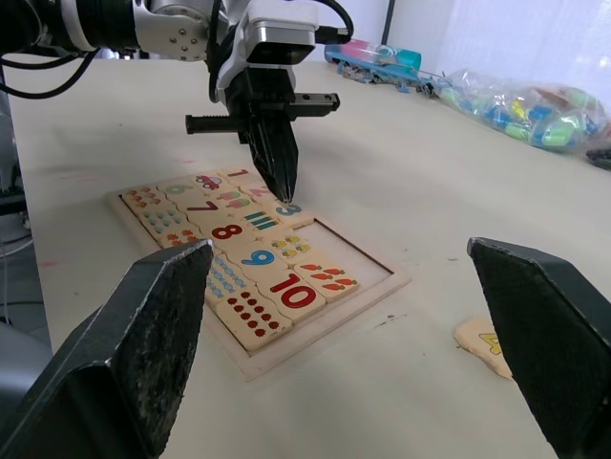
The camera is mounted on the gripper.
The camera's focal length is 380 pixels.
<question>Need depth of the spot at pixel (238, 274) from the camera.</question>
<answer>8.8 in</answer>
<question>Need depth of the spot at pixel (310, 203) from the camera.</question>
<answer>12.5 in</answer>
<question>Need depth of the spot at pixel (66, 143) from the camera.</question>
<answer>14.4 in</answer>
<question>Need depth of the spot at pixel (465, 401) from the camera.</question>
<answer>6.8 in</answer>
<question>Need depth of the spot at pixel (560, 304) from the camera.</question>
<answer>2.6 in</answer>
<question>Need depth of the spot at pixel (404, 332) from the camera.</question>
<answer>8.1 in</answer>
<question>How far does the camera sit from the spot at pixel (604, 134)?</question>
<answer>20.6 in</answer>
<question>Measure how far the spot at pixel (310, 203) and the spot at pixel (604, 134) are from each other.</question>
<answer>19.1 in</answer>
